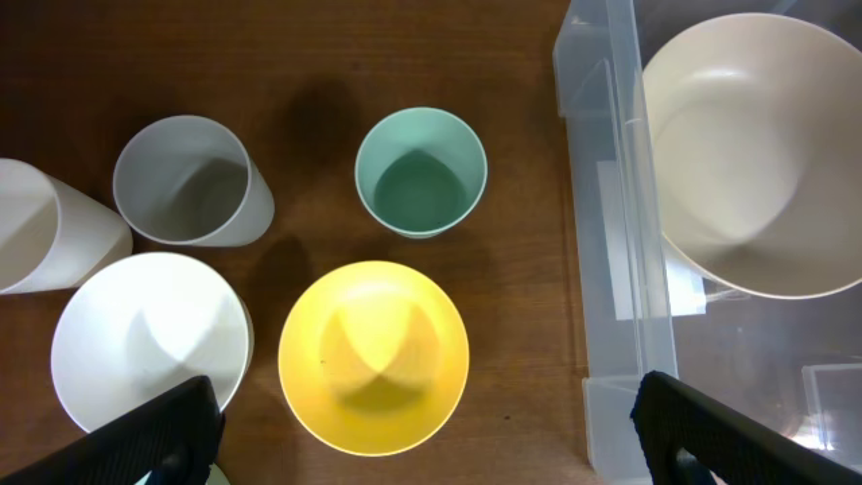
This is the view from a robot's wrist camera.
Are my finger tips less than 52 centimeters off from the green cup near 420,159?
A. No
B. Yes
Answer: B
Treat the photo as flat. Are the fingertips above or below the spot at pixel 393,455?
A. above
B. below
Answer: A
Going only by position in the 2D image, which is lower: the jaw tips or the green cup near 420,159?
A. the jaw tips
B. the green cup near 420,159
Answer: A
